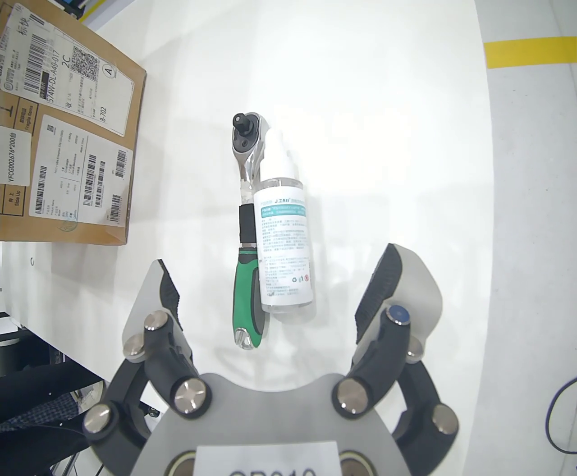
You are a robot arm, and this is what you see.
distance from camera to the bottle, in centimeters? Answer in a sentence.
The distance from the camera to the bottle is 15.7 cm.

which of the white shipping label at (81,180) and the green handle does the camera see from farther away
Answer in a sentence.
Of the white shipping label at (81,180) and the green handle, the camera is farther from the white shipping label.

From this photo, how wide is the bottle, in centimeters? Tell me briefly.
The real width of the bottle is roughly 3.8 cm.

